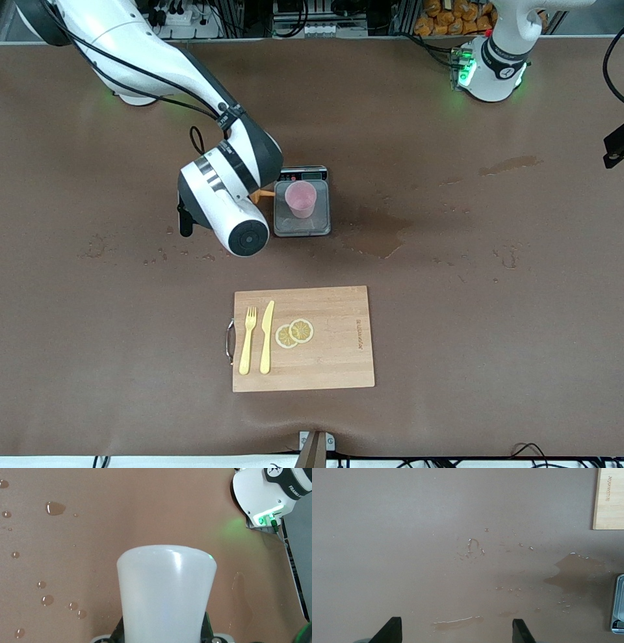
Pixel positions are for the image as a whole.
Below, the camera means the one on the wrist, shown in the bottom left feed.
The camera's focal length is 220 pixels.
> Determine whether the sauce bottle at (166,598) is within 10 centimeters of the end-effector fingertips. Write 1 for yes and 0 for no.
1
